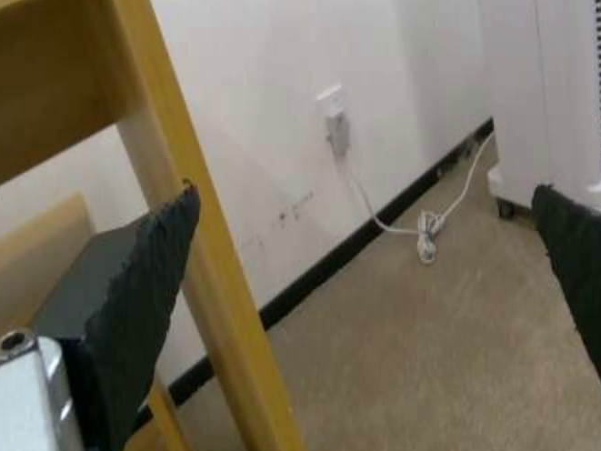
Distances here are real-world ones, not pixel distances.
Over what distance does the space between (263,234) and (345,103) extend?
0.368 m

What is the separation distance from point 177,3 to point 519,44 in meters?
0.778

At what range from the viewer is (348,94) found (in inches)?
49.92

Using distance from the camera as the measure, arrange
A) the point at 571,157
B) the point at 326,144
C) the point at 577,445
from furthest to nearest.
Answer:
the point at 326,144
the point at 571,157
the point at 577,445

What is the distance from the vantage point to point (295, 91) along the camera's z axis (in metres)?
1.191

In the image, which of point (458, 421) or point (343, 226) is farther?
point (343, 226)

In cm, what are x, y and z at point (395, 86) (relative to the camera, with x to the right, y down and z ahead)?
(29.4, -32.4, 133.9)

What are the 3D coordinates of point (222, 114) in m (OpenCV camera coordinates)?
(-0.195, -0.212, 1.117)

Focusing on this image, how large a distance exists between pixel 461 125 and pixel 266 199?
2.465 feet

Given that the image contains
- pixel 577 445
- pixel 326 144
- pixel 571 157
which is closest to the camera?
pixel 577 445

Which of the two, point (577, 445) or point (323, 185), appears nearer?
point (577, 445)

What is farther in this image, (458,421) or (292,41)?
(292,41)

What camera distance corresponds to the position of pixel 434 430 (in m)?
0.816

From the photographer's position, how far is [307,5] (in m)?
1.161

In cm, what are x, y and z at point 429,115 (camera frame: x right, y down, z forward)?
(42.9, -27.4, 142.7)

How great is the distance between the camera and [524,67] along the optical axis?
947 mm

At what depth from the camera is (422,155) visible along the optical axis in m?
1.443

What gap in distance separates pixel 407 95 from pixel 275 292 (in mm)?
619

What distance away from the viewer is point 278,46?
1.146 metres

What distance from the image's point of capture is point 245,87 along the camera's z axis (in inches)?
44.41

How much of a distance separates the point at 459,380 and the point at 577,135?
1.533ft

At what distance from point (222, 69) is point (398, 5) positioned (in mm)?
566

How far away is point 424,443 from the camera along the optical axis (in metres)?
0.806
